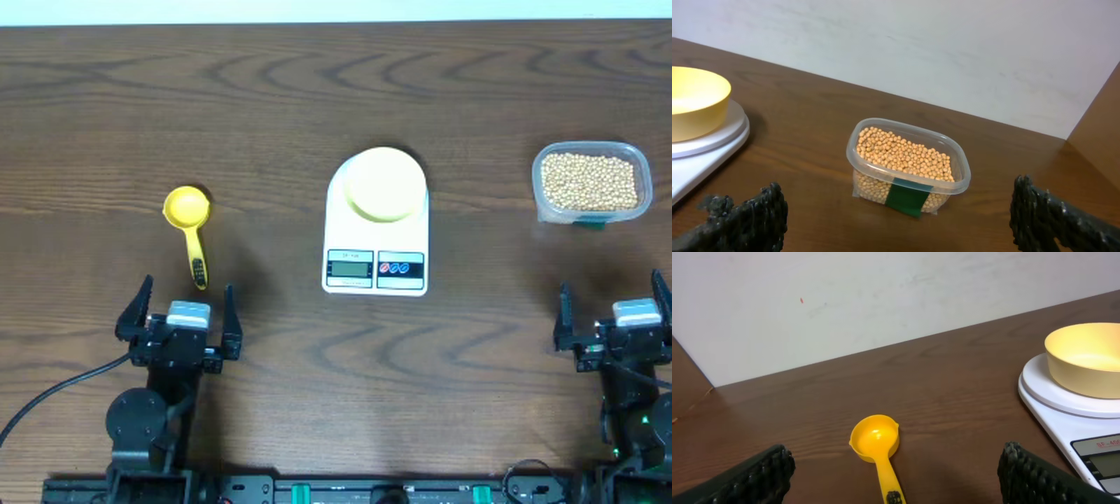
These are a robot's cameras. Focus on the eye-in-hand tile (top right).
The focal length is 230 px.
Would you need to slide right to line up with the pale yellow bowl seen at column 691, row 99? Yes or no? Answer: no
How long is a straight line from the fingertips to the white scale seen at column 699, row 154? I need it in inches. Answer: approximately 11.2 in
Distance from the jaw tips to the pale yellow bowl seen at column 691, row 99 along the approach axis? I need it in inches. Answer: approximately 8.5 in
